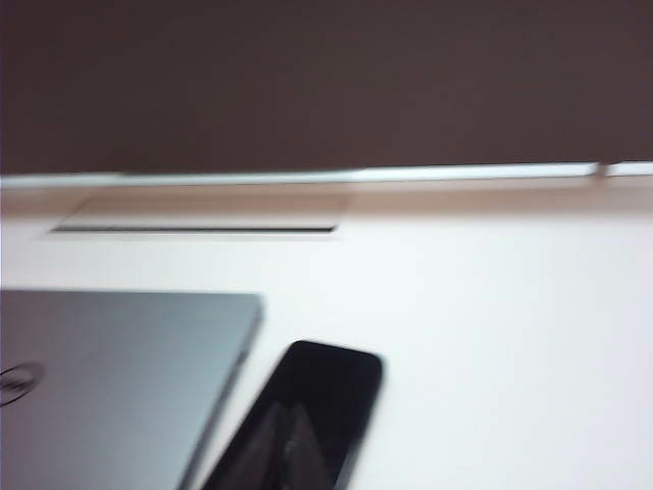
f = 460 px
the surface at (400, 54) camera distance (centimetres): 53
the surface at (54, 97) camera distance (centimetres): 64
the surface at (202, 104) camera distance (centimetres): 61
